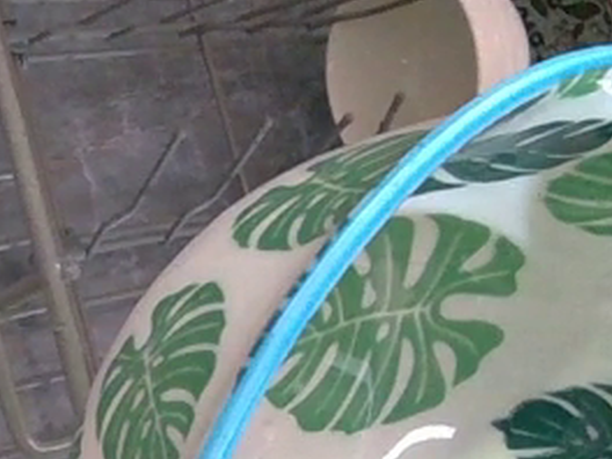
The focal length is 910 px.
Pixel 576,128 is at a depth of 4.8 inches.
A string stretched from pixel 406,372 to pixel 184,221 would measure 13.0 inches.
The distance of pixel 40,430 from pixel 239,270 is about 13.6 inches.
